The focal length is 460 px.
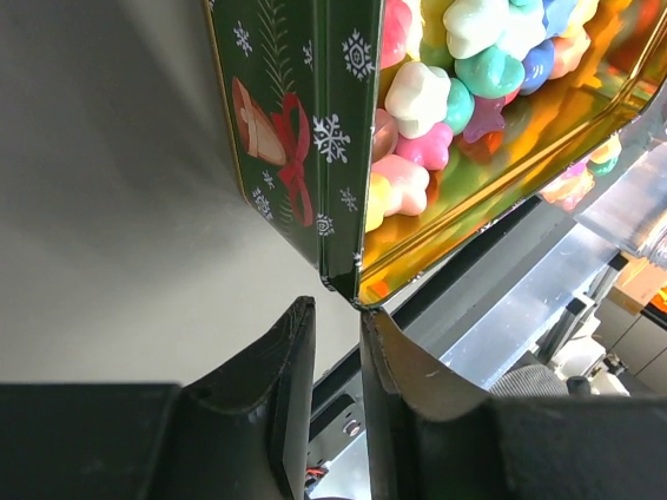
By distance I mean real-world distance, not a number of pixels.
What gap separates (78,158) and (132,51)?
1.07 inches

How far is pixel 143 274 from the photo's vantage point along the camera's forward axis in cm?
13.8

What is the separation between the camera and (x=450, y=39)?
0.15 m

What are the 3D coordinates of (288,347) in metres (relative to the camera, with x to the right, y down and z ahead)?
(-0.010, 0.021, 0.100)

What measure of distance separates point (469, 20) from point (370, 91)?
0.09 metres

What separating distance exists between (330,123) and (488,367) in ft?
2.10

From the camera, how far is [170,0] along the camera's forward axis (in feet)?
0.32

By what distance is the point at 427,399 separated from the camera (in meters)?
0.07

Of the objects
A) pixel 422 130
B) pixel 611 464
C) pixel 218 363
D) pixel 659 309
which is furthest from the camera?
pixel 659 309

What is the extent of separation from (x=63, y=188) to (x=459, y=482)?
0.11m

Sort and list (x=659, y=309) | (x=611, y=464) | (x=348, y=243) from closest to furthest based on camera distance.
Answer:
(x=611, y=464)
(x=348, y=243)
(x=659, y=309)

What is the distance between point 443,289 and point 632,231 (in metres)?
0.13

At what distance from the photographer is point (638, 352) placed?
3508 mm

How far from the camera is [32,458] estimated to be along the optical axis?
0.03 metres

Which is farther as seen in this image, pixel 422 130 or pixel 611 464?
pixel 422 130

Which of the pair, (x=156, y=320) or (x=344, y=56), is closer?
(x=344, y=56)

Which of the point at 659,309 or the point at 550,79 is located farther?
the point at 659,309

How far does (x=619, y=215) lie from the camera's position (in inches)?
9.41

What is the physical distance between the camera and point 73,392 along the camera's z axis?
3.4cm

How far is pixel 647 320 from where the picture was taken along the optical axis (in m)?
3.44

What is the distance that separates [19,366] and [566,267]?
59.3 cm

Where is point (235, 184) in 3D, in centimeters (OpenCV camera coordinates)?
(-3.0, -2.0, 14.0)

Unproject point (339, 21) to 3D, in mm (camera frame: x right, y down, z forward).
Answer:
(1, -34, 69)
